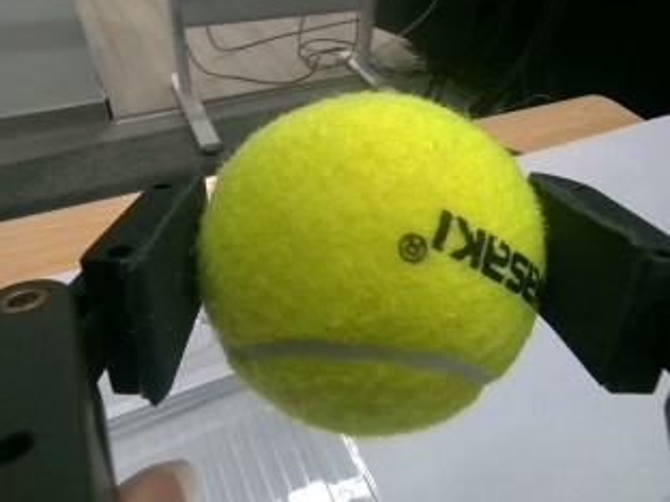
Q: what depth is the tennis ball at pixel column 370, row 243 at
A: 3.0 inches
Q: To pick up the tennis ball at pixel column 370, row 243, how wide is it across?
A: 2.7 inches
